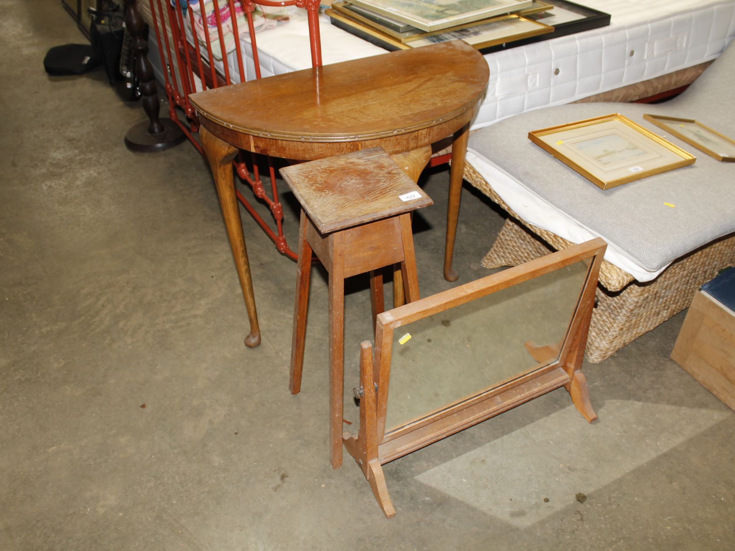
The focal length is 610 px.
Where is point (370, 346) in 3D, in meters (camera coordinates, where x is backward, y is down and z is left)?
(-1.18, 0.14, -0.01)

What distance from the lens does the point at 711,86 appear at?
2.10 metres

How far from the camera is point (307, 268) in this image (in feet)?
4.75

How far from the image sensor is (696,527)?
140cm

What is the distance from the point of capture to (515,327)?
1.42 meters

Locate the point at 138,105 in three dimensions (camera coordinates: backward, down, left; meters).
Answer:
(-3.14, -0.87, 1.17)

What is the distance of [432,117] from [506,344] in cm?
56

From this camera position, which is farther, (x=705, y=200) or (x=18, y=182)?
(x=18, y=182)

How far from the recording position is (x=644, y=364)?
5.89ft

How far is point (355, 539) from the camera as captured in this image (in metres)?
1.40

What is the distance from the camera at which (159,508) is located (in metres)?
1.45

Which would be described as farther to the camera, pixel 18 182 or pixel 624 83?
pixel 18 182

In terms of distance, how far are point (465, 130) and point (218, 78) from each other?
1.02 m

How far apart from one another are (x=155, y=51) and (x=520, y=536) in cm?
279

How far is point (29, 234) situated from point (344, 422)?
4.81 ft

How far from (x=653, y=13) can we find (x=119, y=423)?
2.21 meters

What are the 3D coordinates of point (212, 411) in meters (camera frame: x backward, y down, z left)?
(-1.67, 0.37, 0.42)

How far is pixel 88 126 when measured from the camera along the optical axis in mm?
2974

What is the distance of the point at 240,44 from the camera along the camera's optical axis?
6.40 feet

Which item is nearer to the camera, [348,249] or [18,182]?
[348,249]

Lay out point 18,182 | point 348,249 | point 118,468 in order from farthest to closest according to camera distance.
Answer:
point 18,182, point 118,468, point 348,249

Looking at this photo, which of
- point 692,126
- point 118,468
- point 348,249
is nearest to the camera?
point 348,249

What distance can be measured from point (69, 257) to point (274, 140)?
4.15 feet
